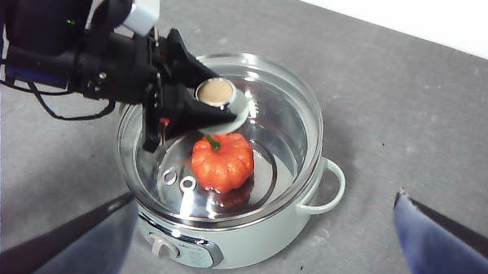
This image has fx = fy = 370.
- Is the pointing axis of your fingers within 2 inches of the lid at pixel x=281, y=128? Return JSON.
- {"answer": false}
